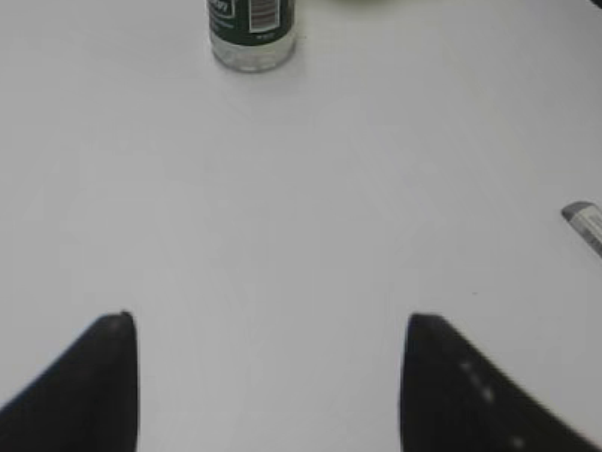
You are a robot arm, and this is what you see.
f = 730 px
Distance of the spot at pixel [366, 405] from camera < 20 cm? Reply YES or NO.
NO
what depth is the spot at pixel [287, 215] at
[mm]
422 mm
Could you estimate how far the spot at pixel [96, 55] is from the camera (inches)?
19.5 in
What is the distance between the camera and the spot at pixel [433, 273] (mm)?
404 mm
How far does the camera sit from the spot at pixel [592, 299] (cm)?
39.9 cm
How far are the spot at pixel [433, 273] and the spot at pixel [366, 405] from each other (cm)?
8.4 cm
